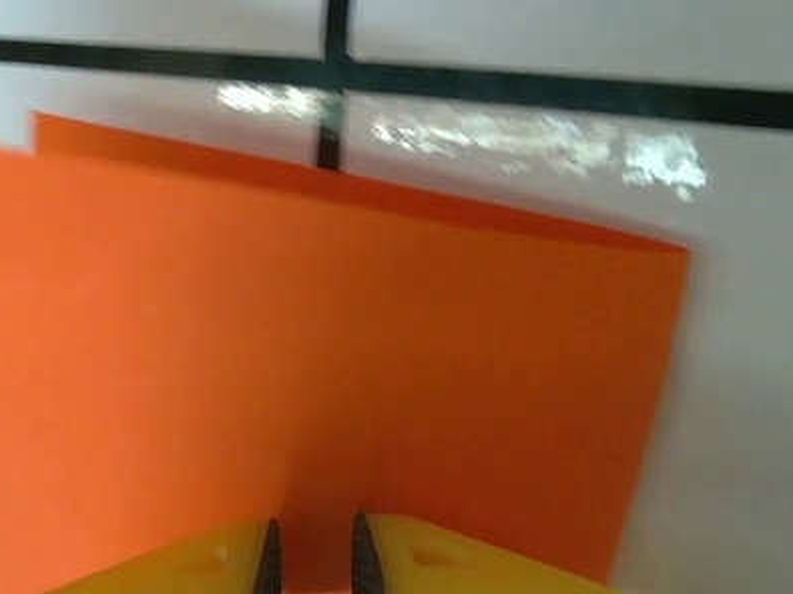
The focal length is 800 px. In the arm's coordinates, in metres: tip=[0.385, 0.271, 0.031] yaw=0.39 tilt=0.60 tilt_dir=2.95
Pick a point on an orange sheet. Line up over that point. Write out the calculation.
Orange sheet: pixel (263, 382)
Going straight down, the gripper lands at: (335, 541)
Gap right in the picture ≈ -0.008 m
Gap up in the picture ≈ 0.021 m
Picture right, in the arm's axes = (cos(yaw), sin(yaw)) = (cos(0.39), sin(0.39)) = (0.925, 0.380)
Picture up, in the arm's axes = (-sin(yaw), cos(yaw)) = (-0.380, 0.925)
Move = gap right × picture right + gap up × picture up = -0.008 × (0.925, 0.380) + 0.021 × (-0.380, 0.925) = (-0.015, 0.016) m
New position = tip + move = (0.385, 0.271) + (-0.015, 0.016) = (0.370, 0.287) m
Length of the move = √((-0.015)² + 0.016²) = 0.022 m
Lined up before the move (within 0.02 m)? 0.022 ≥ 0.02, so no
